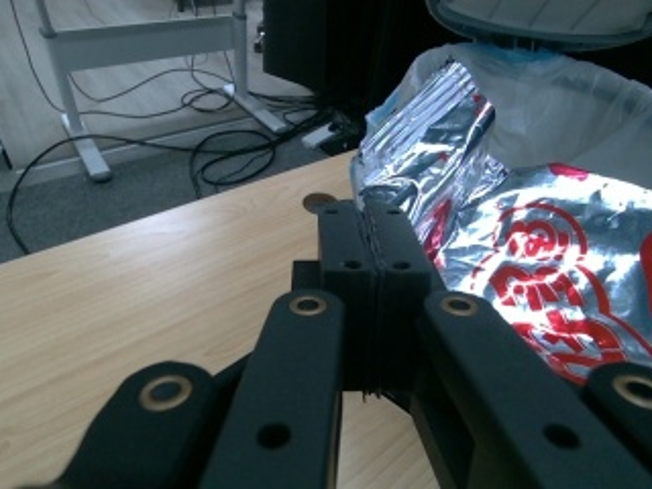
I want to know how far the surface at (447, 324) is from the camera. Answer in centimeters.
approx. 7 cm
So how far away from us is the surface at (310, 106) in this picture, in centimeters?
approx. 218 cm
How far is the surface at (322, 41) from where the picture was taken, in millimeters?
approx. 1818 mm
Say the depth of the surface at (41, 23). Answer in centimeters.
approx. 150 cm
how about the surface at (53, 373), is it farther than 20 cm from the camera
yes
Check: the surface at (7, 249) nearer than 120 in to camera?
yes
